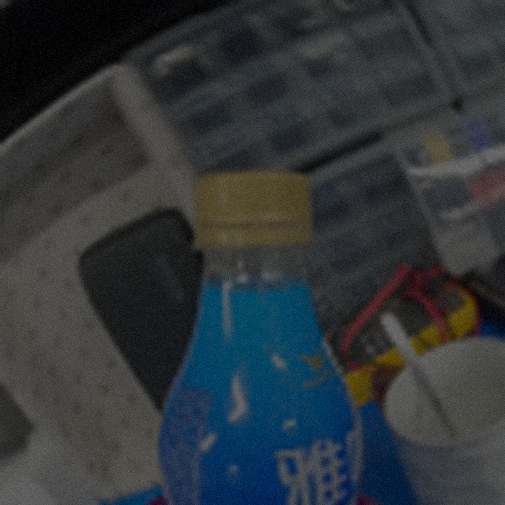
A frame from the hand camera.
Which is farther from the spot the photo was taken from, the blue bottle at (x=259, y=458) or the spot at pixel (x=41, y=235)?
The spot at pixel (x=41, y=235), by depth.
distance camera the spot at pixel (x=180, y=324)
I'd say 34.3cm.
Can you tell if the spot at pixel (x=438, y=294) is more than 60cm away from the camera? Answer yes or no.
no
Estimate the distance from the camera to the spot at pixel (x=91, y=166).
The camera is 38.5cm from the spot at pixel (x=91, y=166).
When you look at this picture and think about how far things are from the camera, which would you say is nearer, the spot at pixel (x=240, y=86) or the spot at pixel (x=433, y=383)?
Going with the spot at pixel (x=433, y=383).
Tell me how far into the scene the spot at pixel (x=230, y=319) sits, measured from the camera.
It's about 9.0cm away.
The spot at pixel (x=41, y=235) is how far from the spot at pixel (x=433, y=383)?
Around 37.3cm.
